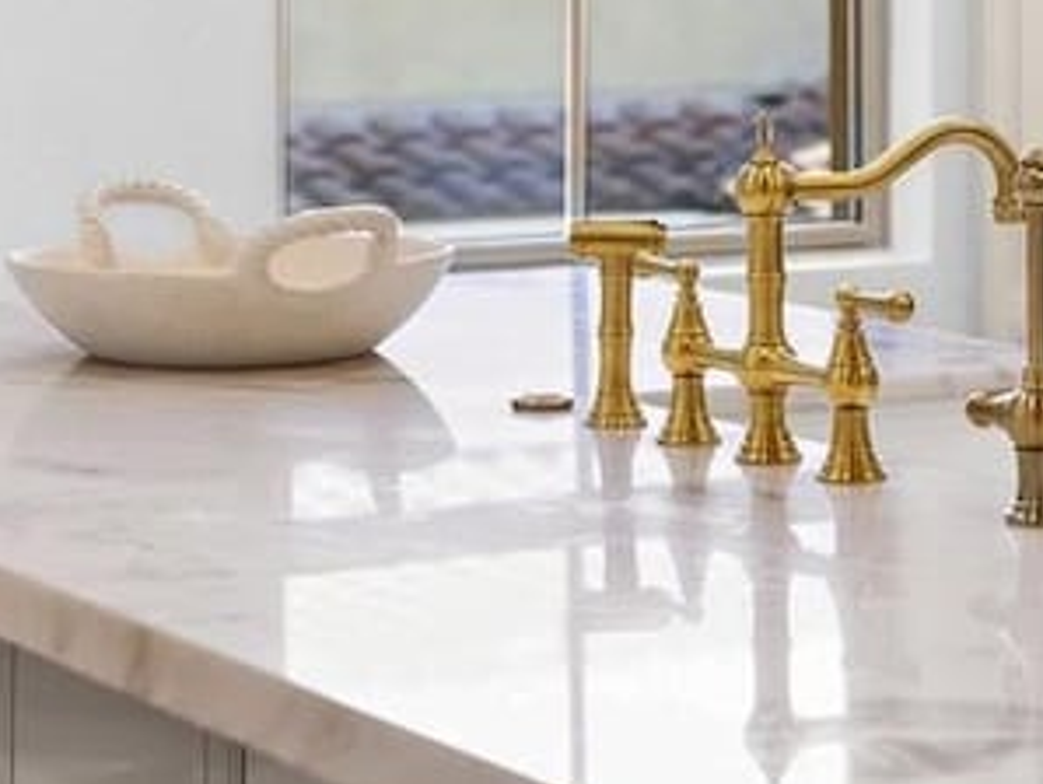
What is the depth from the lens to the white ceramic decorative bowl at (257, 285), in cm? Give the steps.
Edge pixels: (11, 263), (425, 305)
Actual size parallel to the image plane ≈ 34.2 cm
Size in the image = √((425 − 11)² + (305 − 263)²) = 416 px
Focal length ≈ 3980 px
Depth = focal length × actual size ÷ size in the image = 3980 × 34.2 ÷ 416 = 327.2 cm
